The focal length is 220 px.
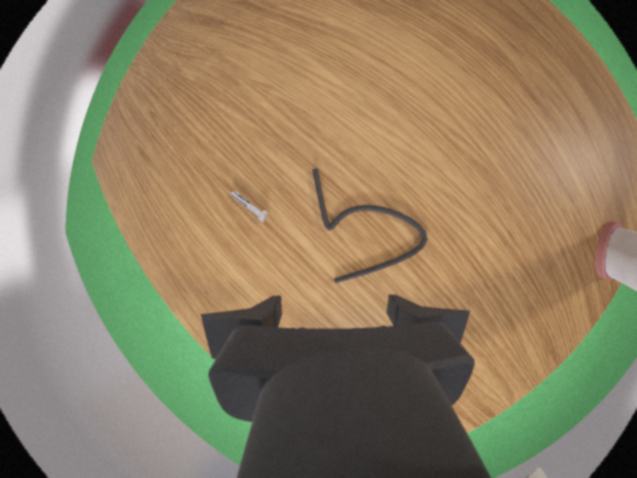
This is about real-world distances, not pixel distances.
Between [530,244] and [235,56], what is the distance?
46.3 centimetres

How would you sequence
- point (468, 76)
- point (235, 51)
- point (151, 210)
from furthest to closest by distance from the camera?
point (151, 210)
point (235, 51)
point (468, 76)

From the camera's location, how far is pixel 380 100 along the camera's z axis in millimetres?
203

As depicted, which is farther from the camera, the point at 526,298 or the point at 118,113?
the point at 118,113

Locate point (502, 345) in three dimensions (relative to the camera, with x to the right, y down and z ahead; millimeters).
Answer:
(252, 145, 210)

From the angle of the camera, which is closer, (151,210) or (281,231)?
(281,231)

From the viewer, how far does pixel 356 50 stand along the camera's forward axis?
195mm

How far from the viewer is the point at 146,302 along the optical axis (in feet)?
5.98

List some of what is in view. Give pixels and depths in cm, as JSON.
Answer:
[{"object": "bolt", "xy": [252, 206], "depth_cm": 25.4}]

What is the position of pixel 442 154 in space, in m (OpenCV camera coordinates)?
(0.129, -0.088, 0.198)

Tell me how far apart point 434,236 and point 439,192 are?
0.153 ft

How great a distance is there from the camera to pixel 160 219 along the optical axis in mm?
317

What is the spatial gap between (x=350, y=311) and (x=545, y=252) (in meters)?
0.27

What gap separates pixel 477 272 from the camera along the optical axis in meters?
0.21

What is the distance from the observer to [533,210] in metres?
0.17

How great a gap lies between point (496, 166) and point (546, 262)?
0.14 m

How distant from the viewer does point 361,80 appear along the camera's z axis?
20.3 centimetres

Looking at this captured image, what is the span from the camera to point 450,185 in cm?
20.2
